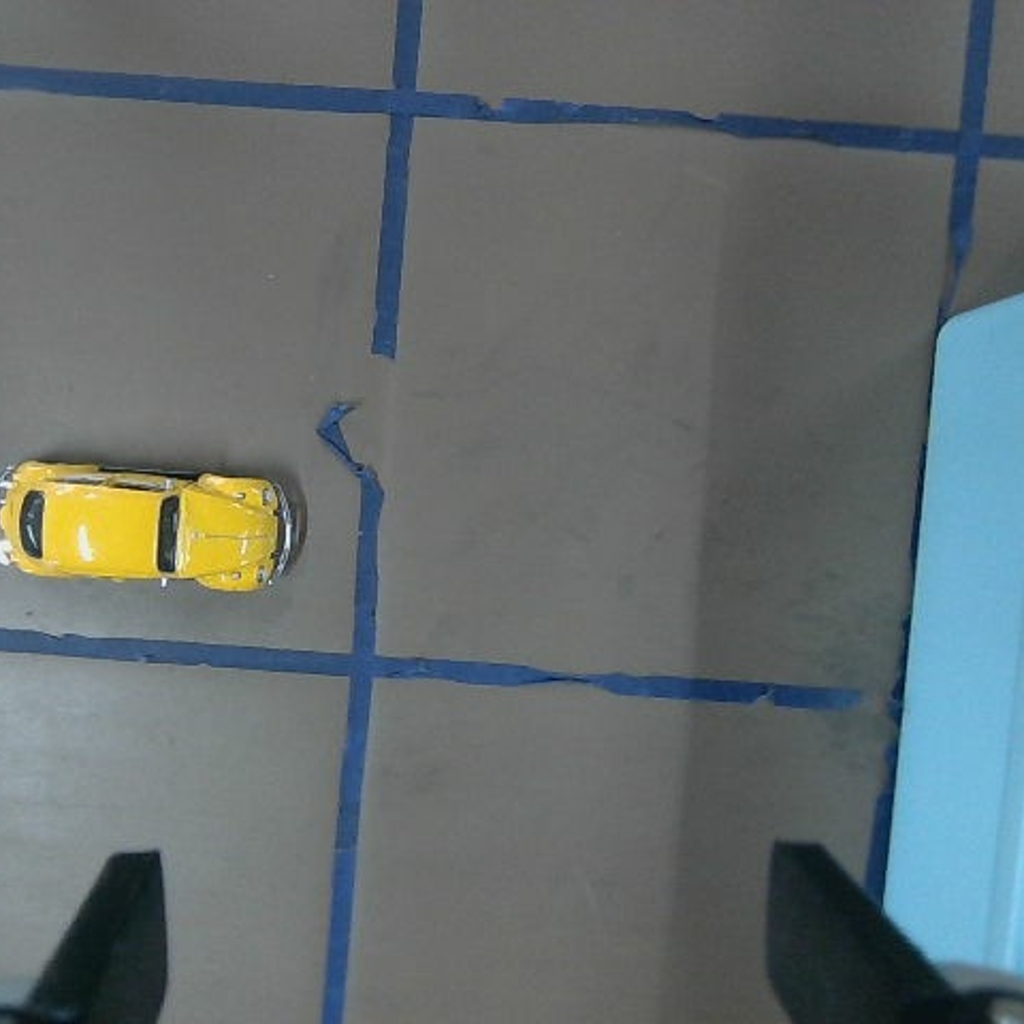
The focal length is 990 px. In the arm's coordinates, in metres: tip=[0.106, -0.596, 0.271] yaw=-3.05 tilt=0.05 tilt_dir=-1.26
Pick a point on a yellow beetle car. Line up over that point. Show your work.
Yellow beetle car: at (56, 517)
Where the gripper would land: (424, 619)
Error right in the image ≈ -0.146 m
Error up in the image ≈ 0.051 m
Image right, in the arm's axes = (cos(yaw), sin(yaw)) = (cos(-3.05), sin(-3.05)) = (-0.996, -0.091)
Image up, in the arm's axes = (-sin(yaw), cos(yaw)) = (0.091, -0.996)
Move = error right * image right + error up * image up = -0.146 * (-0.996, -0.091) + 0.051 * (0.091, -0.996) = (0.150, -0.038) m
Goal = tip + move = (0.106, -0.596) + (0.150, -0.038) = (0.256, -0.634) m
Length of the move = sqrt(0.150^2 + (-0.038)^2) = 0.155 m
Lined up to begin with (within 0.02 m)? 0.155 >= 0.02, so no
